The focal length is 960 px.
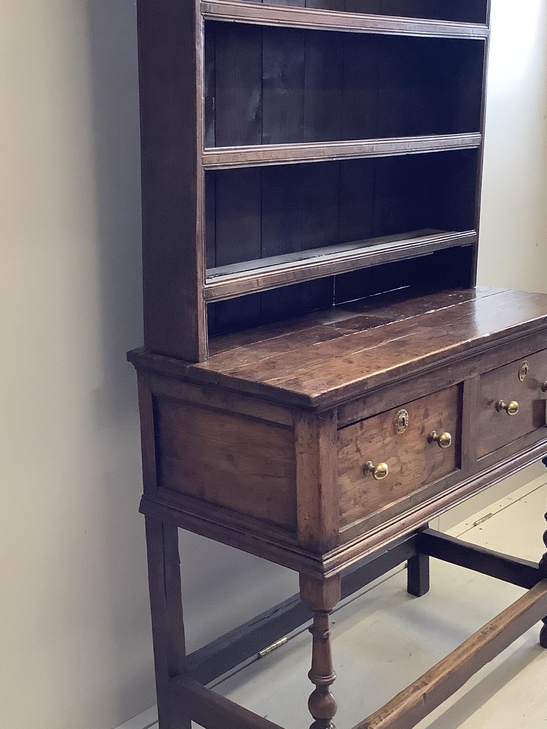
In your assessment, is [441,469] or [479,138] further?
[479,138]

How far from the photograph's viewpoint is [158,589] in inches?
80.6

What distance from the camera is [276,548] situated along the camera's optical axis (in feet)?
5.84

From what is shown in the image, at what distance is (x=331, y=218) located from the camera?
7.59 ft

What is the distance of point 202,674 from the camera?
214cm

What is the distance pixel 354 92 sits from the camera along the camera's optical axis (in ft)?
7.48

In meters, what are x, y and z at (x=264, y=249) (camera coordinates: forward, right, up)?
(2.15, -0.02, 0.26)

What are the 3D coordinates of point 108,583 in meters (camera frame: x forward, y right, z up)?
(2.13, -0.37, -0.48)

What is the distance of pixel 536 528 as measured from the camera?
328 centimetres

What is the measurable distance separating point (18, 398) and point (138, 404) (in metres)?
0.27

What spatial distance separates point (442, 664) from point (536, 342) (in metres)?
0.76

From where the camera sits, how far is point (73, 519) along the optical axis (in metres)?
2.03

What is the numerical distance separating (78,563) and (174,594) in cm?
21

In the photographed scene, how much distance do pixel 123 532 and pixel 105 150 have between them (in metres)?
0.84

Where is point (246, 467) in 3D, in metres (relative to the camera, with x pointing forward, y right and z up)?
(1.80, -0.05, -0.19)

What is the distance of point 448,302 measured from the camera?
7.69ft

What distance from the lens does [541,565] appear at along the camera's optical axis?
256cm

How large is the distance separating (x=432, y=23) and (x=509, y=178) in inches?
46.6

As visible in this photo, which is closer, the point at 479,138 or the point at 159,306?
the point at 159,306

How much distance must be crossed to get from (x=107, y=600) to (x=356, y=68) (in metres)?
1.36

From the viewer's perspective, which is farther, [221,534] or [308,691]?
[308,691]
